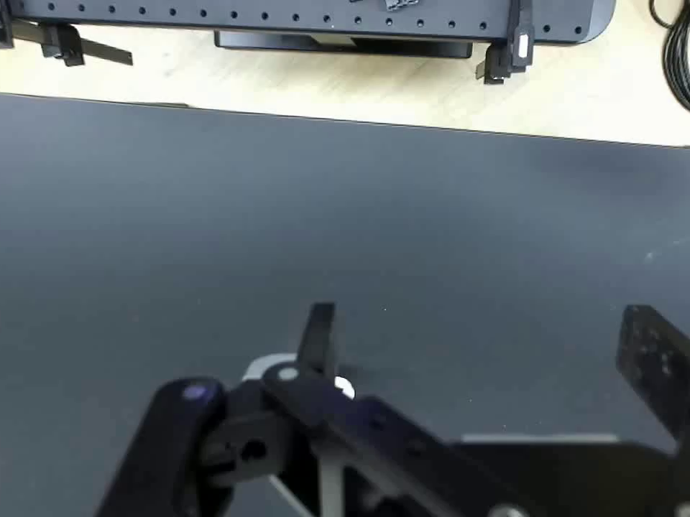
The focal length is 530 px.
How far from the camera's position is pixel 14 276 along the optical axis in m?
0.668

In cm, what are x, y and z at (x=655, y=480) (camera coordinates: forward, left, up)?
(8.2, -5.0, -3.6)

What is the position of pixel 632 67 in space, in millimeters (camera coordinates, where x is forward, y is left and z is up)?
(1257, -711, 474)

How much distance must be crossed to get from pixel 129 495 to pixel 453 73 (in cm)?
137.0

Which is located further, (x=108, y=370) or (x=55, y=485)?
(x=55, y=485)

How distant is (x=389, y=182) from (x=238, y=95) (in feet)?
3.071

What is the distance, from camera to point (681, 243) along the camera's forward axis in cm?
57.1

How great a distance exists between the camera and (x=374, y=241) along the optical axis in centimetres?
60.7

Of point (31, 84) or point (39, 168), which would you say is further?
point (31, 84)

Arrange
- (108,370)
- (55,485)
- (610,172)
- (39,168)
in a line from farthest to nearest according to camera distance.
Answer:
(55,485)
(108,370)
(39,168)
(610,172)

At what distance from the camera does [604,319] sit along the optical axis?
1.980 feet

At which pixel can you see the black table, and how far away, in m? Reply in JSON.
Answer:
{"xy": [422, 237], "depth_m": 0.600}

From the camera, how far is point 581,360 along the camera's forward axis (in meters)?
0.620

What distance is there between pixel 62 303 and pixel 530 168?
0.577m

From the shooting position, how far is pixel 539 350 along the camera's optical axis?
0.622m

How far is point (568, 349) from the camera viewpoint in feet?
2.026

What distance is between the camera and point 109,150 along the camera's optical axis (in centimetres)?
61.2

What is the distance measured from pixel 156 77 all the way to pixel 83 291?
3.016 feet
